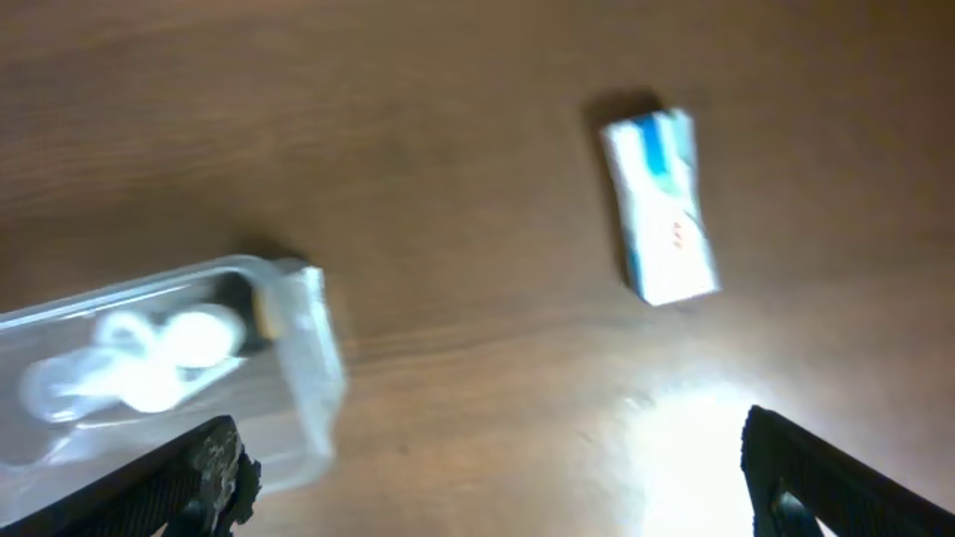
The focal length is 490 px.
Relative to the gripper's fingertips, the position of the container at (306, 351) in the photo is higher.
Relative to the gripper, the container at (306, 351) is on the left.
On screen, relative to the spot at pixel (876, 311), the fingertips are lower.
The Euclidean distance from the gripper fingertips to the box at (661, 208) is 26 cm.
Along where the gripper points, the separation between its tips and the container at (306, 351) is 18 cm.
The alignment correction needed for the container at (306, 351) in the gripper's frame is 11 cm to the left and 10 cm down.
